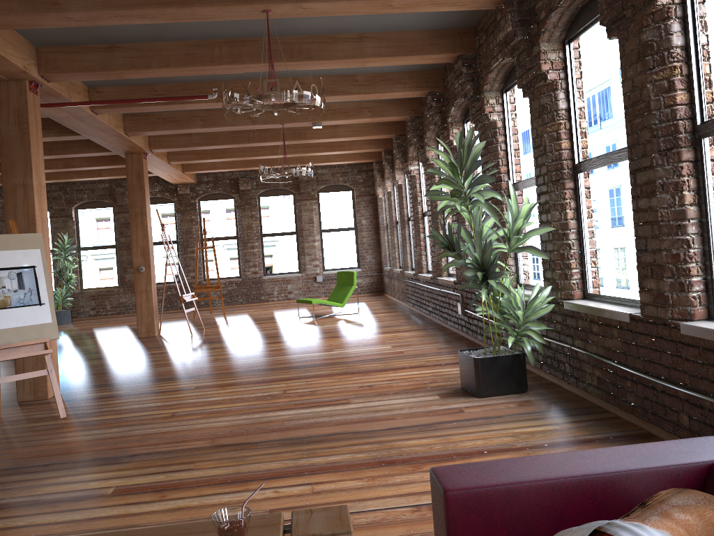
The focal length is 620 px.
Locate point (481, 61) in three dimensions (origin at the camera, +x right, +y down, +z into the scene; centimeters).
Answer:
(126, -180, 623)

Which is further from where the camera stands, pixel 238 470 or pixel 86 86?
pixel 86 86

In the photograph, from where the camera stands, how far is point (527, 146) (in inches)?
228

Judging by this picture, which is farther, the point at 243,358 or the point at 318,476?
the point at 243,358

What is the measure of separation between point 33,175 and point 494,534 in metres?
5.76

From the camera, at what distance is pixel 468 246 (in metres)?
4.81

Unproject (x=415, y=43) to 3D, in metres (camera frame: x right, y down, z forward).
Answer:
(0.60, -2.00, 6.31)

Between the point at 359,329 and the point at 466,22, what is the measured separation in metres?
4.74

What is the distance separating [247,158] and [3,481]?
8.98 meters

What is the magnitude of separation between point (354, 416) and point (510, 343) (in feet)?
4.26

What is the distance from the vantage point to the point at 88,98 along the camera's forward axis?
7.40 meters

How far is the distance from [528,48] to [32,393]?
5.46m

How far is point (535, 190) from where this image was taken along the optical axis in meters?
5.63

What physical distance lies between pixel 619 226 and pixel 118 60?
4.80 m

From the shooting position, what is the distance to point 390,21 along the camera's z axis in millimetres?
6008

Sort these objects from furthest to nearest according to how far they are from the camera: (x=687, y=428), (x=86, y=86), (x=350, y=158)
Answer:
(x=350, y=158) → (x=86, y=86) → (x=687, y=428)

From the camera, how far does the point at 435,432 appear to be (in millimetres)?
3969

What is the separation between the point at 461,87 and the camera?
654 cm

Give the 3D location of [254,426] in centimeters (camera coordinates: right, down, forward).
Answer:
(-73, 134, 442)

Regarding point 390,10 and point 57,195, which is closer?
point 390,10

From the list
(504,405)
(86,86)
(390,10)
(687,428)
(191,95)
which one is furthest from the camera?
(86,86)

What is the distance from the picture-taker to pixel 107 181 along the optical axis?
49.0 ft

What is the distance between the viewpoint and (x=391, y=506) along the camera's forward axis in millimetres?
2897
